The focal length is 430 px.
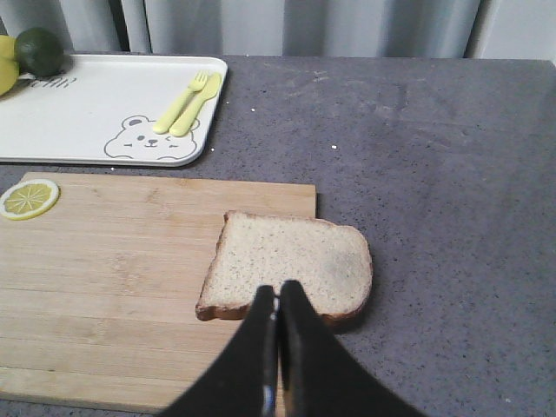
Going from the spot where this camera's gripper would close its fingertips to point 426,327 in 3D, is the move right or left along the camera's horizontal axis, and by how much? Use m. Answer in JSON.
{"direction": "right", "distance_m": 0.121}

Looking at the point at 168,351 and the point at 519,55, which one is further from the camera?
the point at 519,55

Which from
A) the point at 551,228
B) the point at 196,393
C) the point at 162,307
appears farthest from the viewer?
the point at 551,228

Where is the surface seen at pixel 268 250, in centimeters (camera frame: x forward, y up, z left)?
(37.3, -4.5, 0.6)

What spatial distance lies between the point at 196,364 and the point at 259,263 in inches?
3.63

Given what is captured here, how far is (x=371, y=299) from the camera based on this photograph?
374 mm

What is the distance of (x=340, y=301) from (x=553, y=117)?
1.420ft

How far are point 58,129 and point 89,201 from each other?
16.9cm

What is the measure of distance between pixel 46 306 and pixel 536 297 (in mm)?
415

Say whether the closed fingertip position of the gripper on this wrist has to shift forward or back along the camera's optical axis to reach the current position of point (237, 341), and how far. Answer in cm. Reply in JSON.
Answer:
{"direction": "back", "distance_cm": 3.3}

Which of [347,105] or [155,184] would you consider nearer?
[155,184]

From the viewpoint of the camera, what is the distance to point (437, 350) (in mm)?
340

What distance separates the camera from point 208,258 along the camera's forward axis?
0.389 meters

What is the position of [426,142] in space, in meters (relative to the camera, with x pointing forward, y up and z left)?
(0.534, 0.069, -0.187)

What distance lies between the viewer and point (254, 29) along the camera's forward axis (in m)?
0.705

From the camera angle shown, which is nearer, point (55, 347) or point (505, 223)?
point (55, 347)

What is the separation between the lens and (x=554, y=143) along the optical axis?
527mm

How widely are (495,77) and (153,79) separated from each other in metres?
0.514

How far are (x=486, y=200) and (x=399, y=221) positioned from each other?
0.103 meters

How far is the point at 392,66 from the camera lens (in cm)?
68.0

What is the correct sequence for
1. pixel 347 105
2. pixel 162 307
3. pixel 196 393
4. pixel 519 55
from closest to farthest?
pixel 196 393 → pixel 162 307 → pixel 347 105 → pixel 519 55

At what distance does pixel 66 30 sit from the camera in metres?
0.742

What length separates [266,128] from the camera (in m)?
0.563

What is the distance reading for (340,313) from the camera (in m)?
0.329

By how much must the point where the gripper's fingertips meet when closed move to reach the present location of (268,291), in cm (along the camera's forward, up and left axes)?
(-0.9, 0.9, 0.5)

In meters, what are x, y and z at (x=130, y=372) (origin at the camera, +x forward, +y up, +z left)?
(0.316, -0.127, 0.106)

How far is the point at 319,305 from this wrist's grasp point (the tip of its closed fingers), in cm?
22.6
